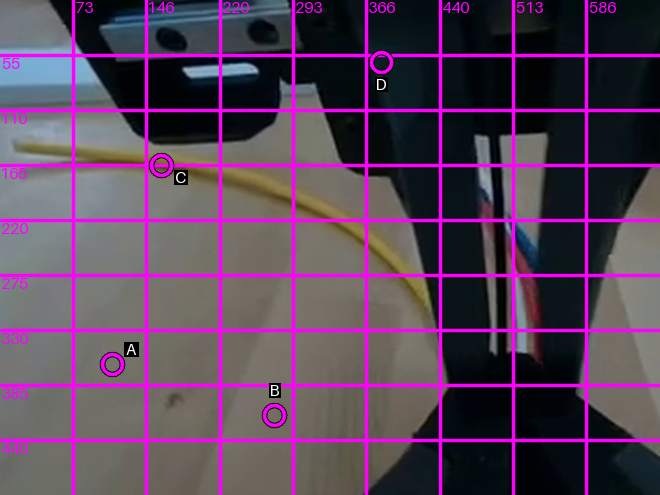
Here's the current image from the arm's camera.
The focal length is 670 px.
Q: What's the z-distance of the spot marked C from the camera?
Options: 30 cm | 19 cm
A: 30 cm
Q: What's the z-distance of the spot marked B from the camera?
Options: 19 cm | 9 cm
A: 19 cm
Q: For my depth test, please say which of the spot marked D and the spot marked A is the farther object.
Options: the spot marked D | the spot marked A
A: the spot marked A
